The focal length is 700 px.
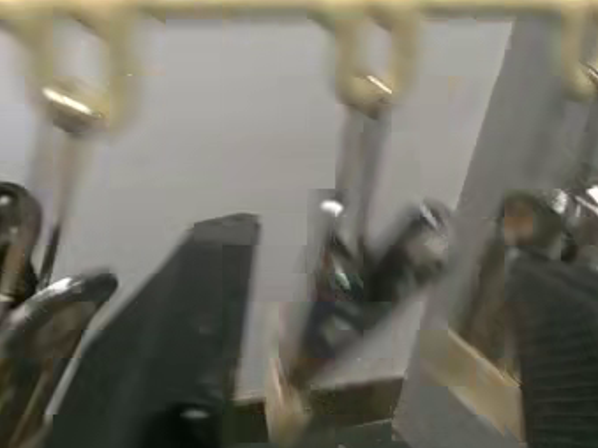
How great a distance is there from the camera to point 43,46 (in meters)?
0.09

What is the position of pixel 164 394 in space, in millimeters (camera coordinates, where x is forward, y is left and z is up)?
(66, 12, -16)

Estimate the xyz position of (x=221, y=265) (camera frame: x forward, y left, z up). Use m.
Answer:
(0.085, 0.009, -0.005)

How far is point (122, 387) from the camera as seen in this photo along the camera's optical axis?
2.65 inches

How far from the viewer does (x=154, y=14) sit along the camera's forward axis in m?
0.09

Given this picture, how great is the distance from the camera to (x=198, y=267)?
84mm

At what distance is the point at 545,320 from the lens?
0.09 m

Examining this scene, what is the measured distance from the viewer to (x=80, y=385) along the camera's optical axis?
0.228ft

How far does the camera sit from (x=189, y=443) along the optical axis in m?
0.07

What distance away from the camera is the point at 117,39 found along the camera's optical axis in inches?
3.65

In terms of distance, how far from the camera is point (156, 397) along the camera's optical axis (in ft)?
0.21
